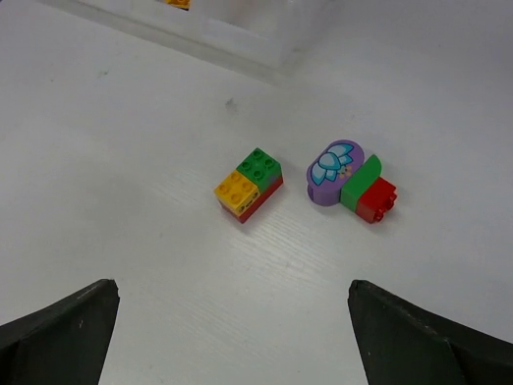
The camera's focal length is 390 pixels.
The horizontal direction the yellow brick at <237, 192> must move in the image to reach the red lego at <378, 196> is right.
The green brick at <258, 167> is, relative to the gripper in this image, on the right.
